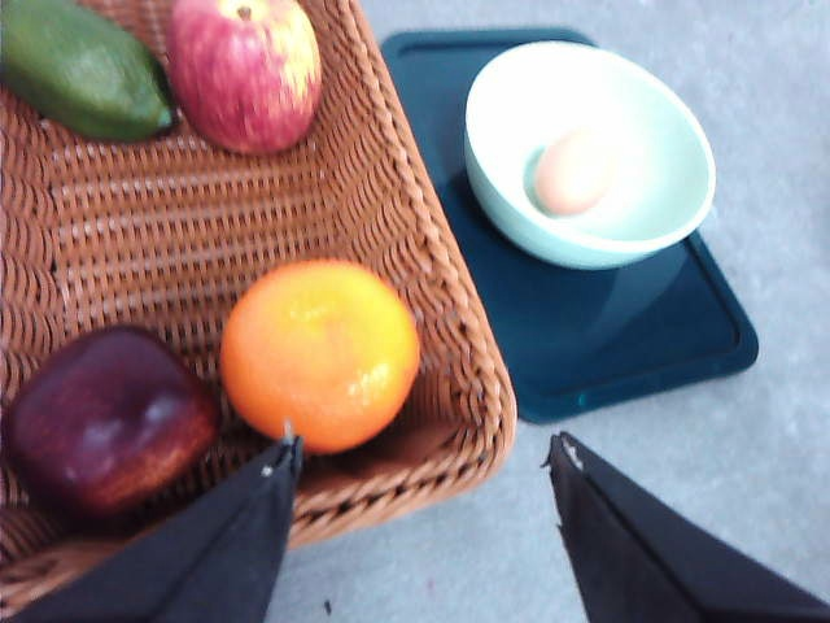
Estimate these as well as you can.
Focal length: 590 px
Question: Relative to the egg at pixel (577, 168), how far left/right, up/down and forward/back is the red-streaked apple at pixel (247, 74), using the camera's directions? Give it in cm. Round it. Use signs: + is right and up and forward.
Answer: (-17, 2, -10)

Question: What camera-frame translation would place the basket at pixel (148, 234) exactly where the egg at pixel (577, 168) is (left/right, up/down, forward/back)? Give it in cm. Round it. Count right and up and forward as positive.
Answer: (22, 5, 7)

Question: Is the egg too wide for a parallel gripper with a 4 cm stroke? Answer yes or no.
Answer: yes

